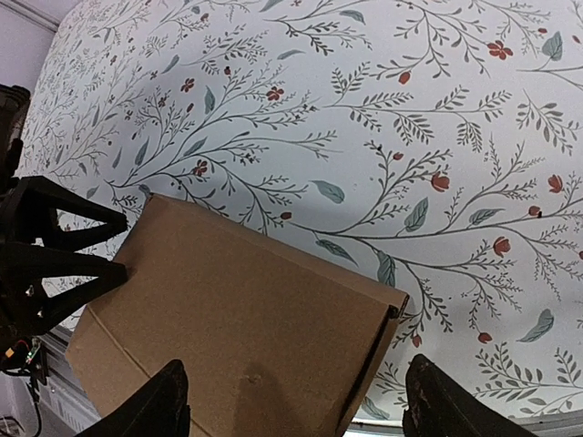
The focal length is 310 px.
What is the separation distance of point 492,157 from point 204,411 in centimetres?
21.6

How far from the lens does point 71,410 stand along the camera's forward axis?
0.308 m

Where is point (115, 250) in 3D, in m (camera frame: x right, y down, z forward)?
(-0.187, 0.036, 0.289)

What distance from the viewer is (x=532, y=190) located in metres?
0.155

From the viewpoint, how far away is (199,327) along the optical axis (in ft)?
0.471

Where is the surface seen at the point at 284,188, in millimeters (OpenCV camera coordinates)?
(-6, -20, 222)

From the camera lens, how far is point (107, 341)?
0.512 feet

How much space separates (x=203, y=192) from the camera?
250 mm

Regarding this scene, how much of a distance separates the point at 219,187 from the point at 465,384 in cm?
23.1

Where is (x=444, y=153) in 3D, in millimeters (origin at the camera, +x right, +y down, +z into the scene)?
(97, -41, 181)

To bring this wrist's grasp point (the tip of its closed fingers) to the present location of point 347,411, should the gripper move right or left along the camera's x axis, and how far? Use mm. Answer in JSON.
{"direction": "right", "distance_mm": 23}

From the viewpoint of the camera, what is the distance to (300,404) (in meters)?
0.112

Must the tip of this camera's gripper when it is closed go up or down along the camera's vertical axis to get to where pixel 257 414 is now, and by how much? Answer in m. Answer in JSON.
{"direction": "down", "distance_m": 0.032}

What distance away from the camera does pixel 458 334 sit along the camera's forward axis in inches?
6.42

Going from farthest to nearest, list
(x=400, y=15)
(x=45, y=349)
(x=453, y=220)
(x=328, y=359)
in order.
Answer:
(x=45, y=349)
(x=400, y=15)
(x=453, y=220)
(x=328, y=359)

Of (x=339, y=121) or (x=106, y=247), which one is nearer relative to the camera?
(x=339, y=121)

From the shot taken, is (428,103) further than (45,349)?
No

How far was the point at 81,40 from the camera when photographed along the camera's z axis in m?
0.440

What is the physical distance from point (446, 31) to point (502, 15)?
53mm

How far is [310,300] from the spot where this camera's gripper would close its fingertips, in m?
0.046

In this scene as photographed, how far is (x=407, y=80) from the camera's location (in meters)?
0.196

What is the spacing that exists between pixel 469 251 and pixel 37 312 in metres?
0.268

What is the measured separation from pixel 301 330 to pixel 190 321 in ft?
0.192

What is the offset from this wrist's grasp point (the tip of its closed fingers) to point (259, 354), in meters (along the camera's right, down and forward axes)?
(-0.016, 0.009, 0.035)

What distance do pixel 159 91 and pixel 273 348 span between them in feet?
0.951

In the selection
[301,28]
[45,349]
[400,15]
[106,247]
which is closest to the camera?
[400,15]
